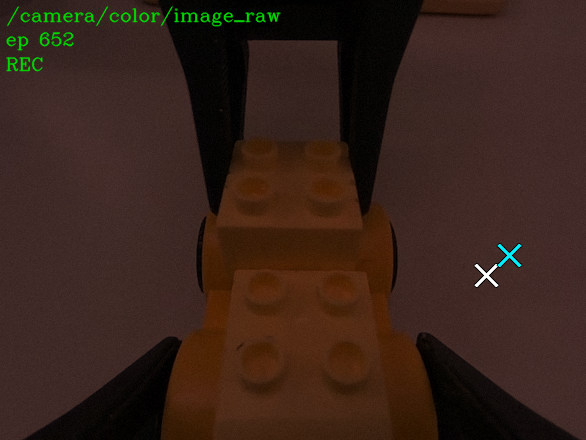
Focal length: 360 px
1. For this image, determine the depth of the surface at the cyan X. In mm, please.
142
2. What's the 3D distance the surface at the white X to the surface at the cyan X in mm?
17
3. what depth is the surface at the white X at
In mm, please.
135
